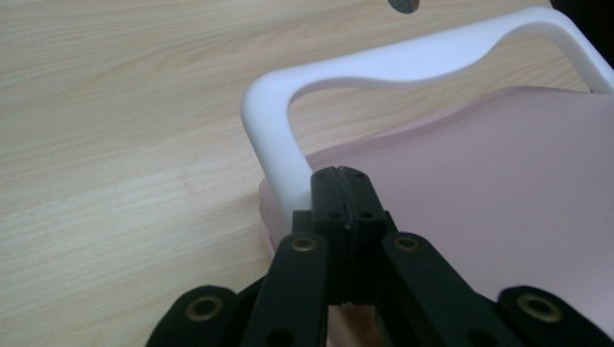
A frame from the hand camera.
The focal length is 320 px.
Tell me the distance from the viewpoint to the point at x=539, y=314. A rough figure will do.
~6 centimetres
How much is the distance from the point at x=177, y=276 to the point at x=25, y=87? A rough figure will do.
~23 centimetres
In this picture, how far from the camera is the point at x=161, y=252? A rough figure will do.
~30 centimetres
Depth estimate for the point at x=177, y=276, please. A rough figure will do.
~30 centimetres
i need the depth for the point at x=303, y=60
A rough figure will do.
~37 centimetres
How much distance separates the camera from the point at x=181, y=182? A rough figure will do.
~31 centimetres
